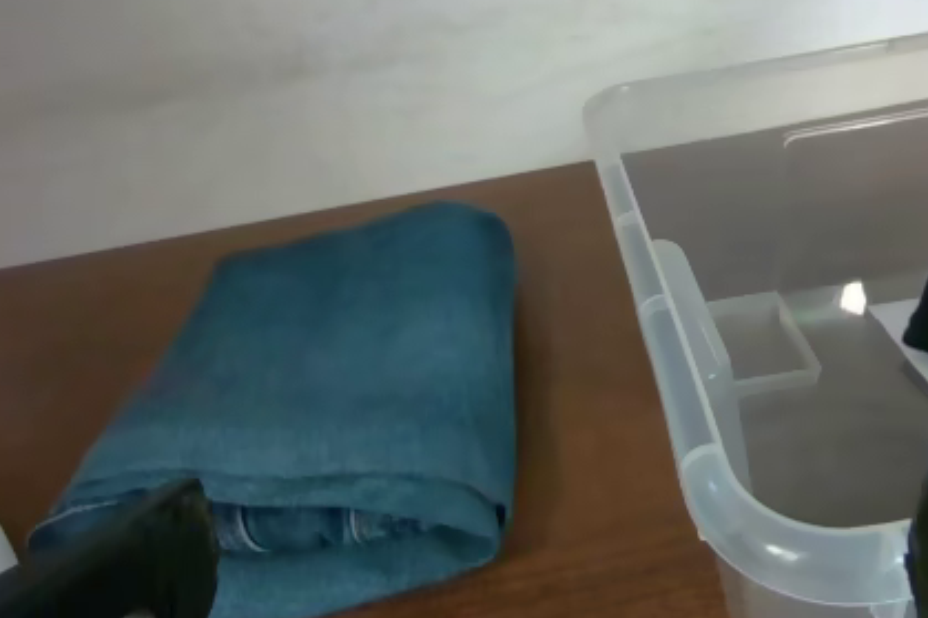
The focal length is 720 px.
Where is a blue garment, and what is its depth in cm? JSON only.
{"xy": [324, 402], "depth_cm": 31.7}
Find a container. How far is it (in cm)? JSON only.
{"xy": [811, 171], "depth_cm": 37.4}
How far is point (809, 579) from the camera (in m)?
0.131
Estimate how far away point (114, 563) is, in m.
0.074
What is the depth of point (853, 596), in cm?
12.8
